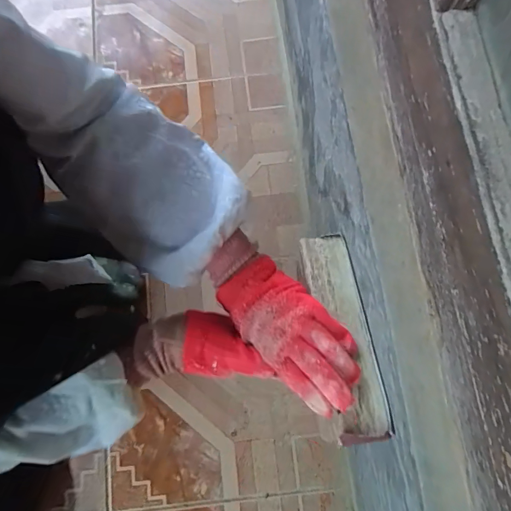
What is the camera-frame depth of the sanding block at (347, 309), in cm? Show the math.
Opposite edges: (318, 237), (359, 444)
Actual span across the view ~ 19.0 cm
Span in pixels = sqrt((359 - 318)**2 + (444 - 237)**2) = 211 px
Focal length ~ 370 px
Distance = focal length * actual span / span in pixels = 370 * 19.0 / 211 = 33.3 cm
